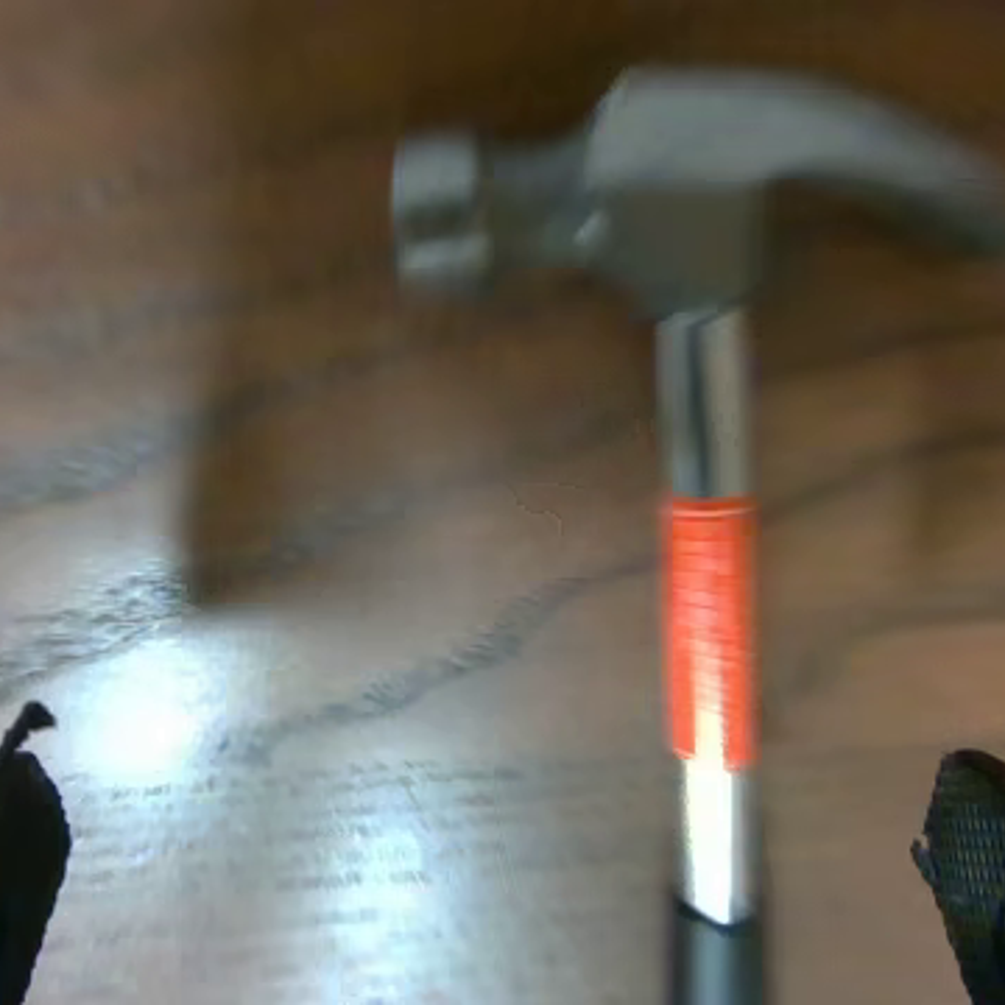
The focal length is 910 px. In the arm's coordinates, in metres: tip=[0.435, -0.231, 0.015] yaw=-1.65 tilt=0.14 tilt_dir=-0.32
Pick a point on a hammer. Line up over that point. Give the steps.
Hammer: at (626, 199)
Where the gripper would land: (478, 697)
Gap right in the picture ~ 0.014 m
Gap up in the picture ~ 0.063 m
Picture right, in the arm's axes = (cos(yaw), sin(yaw)) = (cos(-1.65), sin(-1.65)) = (-0.079, -0.997)
Picture up, in the arm's axes = (-sin(yaw), cos(yaw)) = (0.997, -0.079)
Move = gap right * picture right + gap up * picture up = 0.014 * (-0.079, -0.997) + 0.063 * (0.997, -0.079) = (0.062, -0.019) m
New position = tip + move = (0.435, -0.231) + (0.062, -0.019) = (0.497, -0.250) m
Length of the move = sqrt(0.062**2 + (-0.019)**2) = 0.065 m
Lined up before moving (within 0.02 m)? 0.065 >= 0.02, so no
